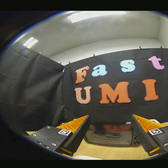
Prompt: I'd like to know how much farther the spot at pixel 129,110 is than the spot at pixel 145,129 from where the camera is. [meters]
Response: The offset in depth of the spot at pixel 129,110 relative to the spot at pixel 145,129 is 0.607 metres.

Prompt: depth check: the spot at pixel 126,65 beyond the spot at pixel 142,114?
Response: yes

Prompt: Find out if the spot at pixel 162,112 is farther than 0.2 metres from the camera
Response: yes

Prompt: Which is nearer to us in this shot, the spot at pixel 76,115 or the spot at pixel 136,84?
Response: For the spot at pixel 76,115 versus the spot at pixel 136,84, closer to the camera is the spot at pixel 136,84.

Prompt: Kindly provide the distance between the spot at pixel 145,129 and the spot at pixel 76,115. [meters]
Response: Between the spot at pixel 145,129 and the spot at pixel 76,115, the distance is 1.094 metres.

